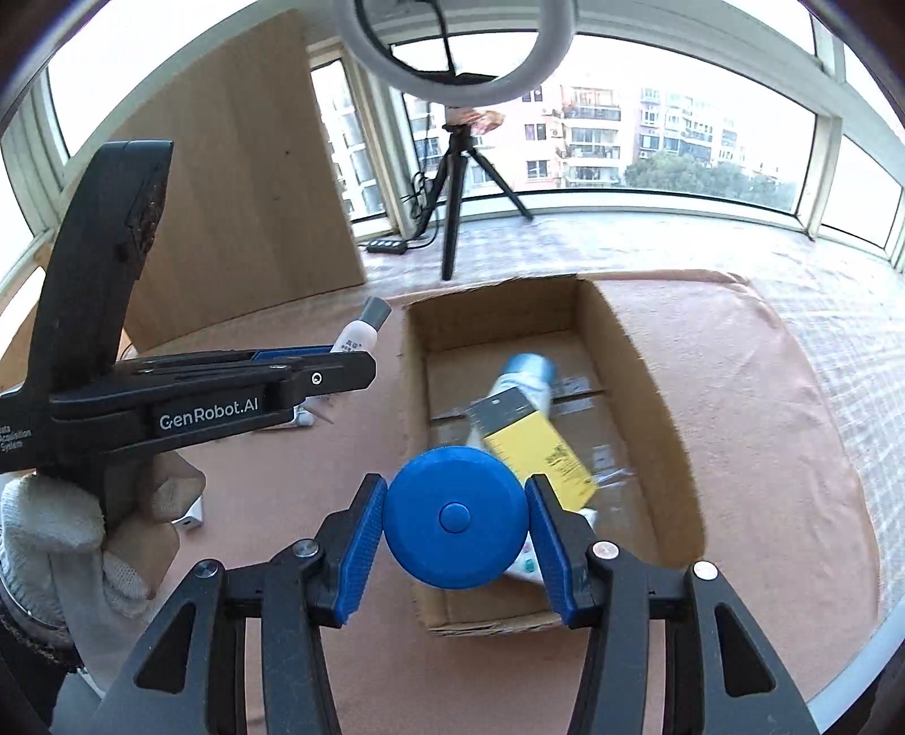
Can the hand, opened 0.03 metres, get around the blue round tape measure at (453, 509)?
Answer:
no
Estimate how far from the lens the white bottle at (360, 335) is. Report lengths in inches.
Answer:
The white bottle at (360, 335) sits about 6.3 inches away.
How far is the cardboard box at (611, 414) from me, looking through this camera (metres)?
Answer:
The cardboard box at (611, 414) sits about 0.271 metres away.
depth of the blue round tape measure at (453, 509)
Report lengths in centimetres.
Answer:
I'd estimate 10.2 centimetres.
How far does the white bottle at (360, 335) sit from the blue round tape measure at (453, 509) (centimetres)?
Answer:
It comes to 9.5 centimetres.
